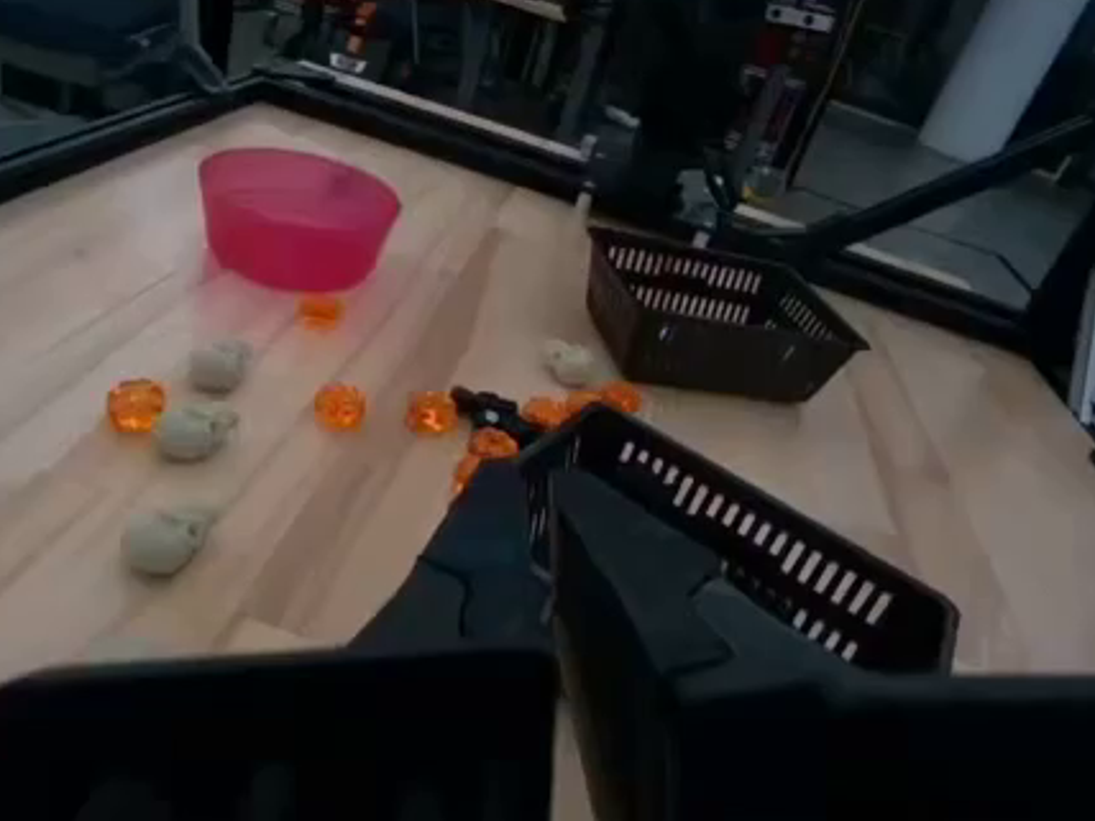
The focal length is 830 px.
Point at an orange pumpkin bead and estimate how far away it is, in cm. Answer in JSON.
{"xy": [433, 415], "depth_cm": 39.4}
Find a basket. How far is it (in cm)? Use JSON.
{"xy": [679, 346], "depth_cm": 47.3}
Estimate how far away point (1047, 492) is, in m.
0.509
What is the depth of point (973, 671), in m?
0.351
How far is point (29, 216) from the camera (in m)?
0.464
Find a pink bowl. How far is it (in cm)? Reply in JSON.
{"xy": [336, 203], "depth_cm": 53.2}
